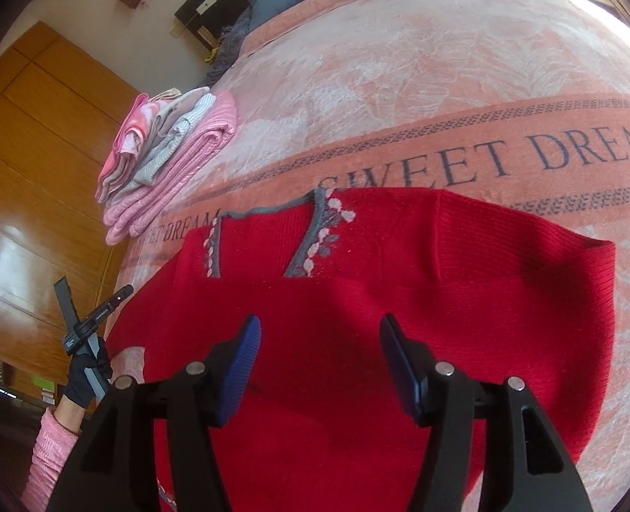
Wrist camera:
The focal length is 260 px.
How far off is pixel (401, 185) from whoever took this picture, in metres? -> 0.203 m
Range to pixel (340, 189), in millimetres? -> 226 mm
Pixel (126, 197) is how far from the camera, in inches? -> 19.8 in
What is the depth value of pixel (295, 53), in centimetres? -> 53.0 cm
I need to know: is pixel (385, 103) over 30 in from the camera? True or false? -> False
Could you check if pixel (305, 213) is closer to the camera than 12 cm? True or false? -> False
